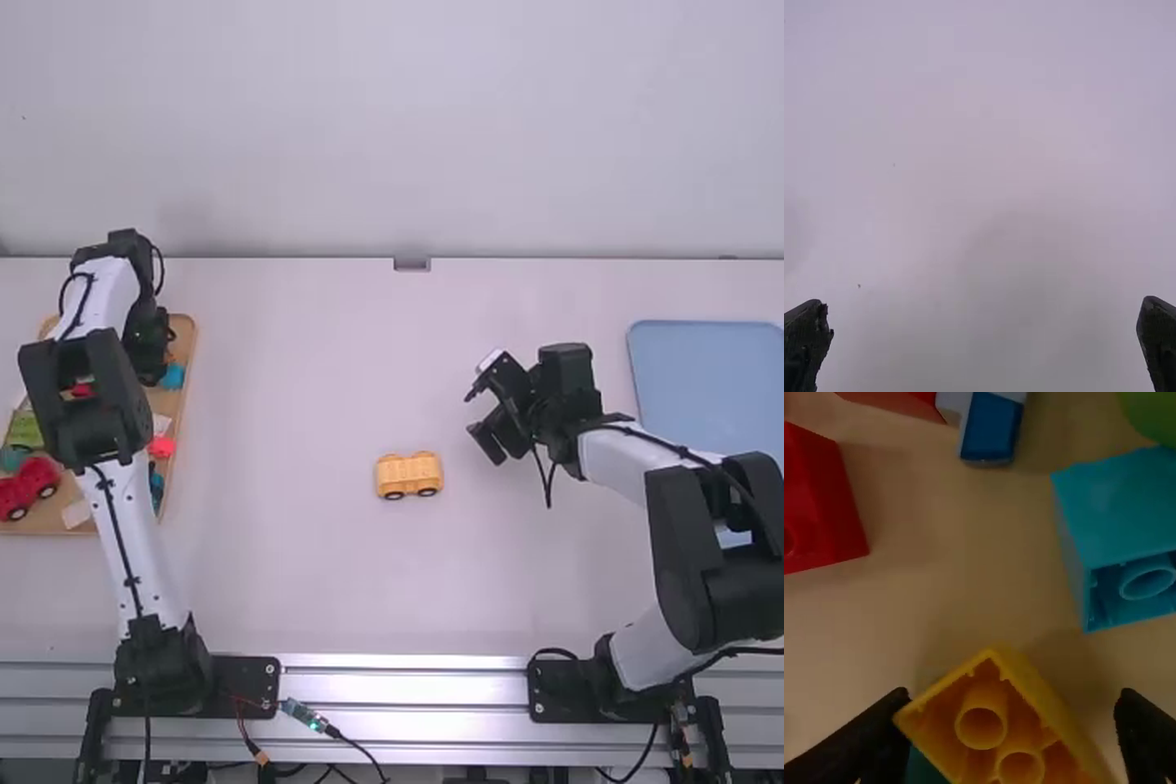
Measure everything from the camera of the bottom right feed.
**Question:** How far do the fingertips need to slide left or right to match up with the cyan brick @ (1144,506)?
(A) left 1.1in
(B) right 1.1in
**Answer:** (B)

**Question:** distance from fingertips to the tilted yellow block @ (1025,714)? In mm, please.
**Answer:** 8mm

